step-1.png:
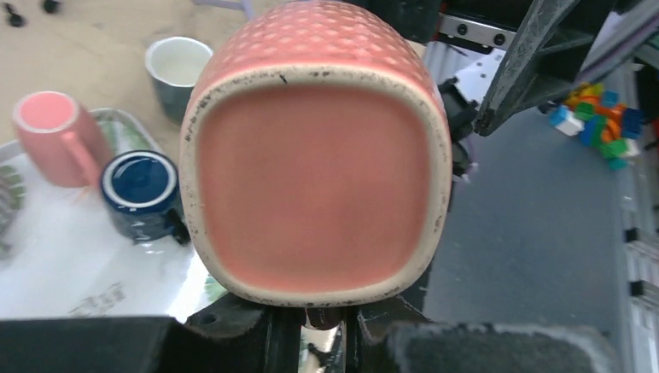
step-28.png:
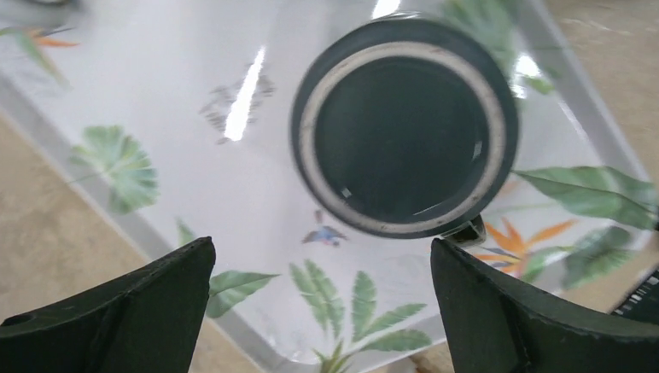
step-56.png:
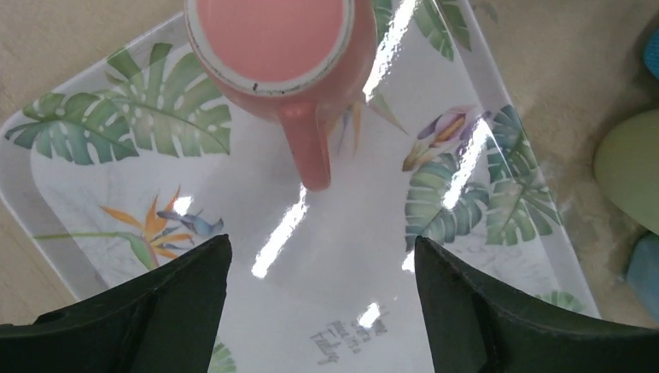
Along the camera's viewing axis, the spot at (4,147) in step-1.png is 46 cm out.
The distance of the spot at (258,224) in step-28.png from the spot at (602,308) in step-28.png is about 24 cm.
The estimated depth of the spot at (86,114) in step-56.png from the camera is 24 cm.
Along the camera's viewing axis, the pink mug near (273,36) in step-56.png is 12 cm out.
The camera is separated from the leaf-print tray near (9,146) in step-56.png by 23 cm.
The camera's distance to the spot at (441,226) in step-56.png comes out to 24 cm.
